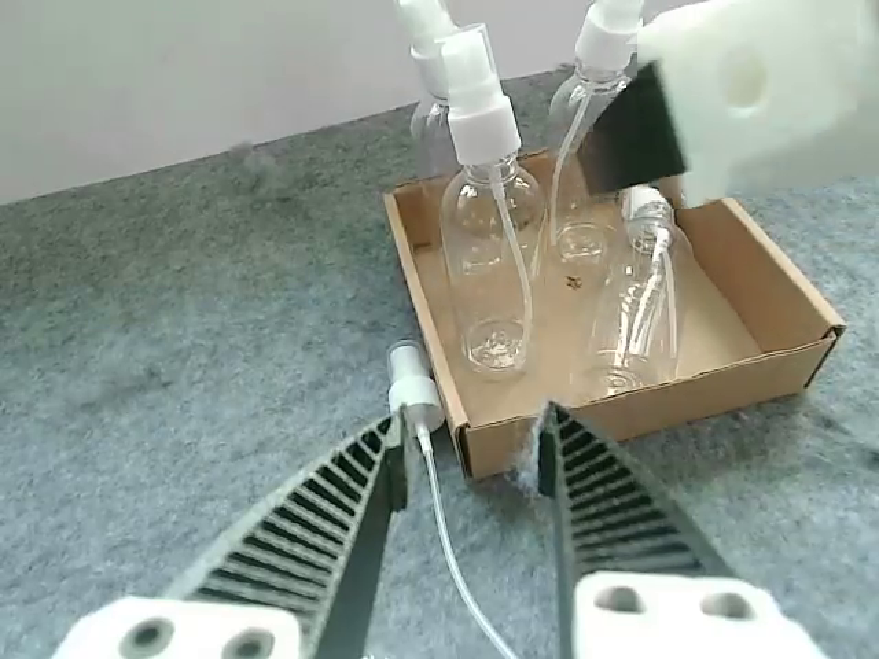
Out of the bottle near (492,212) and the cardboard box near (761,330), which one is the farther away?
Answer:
cardboard box
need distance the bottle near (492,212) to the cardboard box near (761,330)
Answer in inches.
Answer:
5
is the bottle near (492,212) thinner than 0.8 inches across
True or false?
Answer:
false
